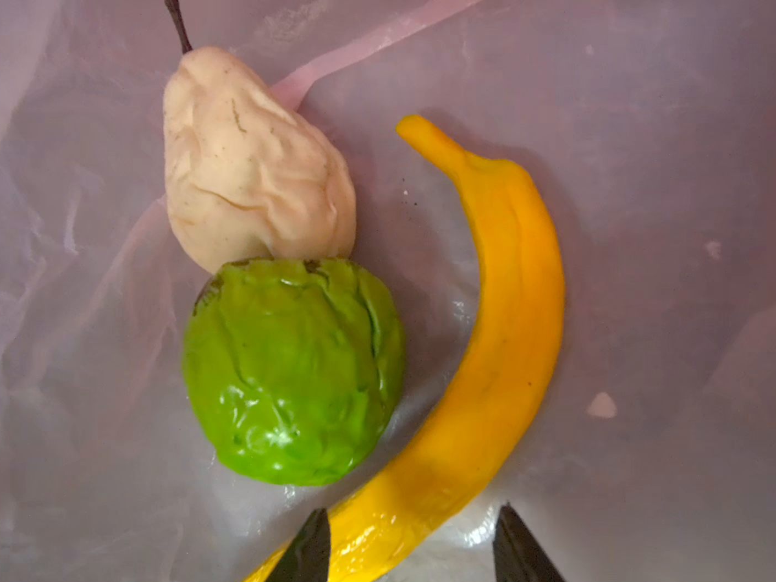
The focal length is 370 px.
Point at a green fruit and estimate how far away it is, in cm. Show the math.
Location: (295, 333)
Opposite edges: (183, 372), (403, 372)
Size in pixels = 403 − 183 = 220 px
Actual size ≈ 7.0 cm
Distance = focal length × actual size / size in pixels = 370 × 7.0 / 220 = 11.8 cm
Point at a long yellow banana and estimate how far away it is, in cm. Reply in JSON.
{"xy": [471, 432], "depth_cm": 11.9}
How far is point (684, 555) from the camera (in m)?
0.120
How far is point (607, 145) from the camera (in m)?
0.132
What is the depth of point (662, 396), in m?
0.124
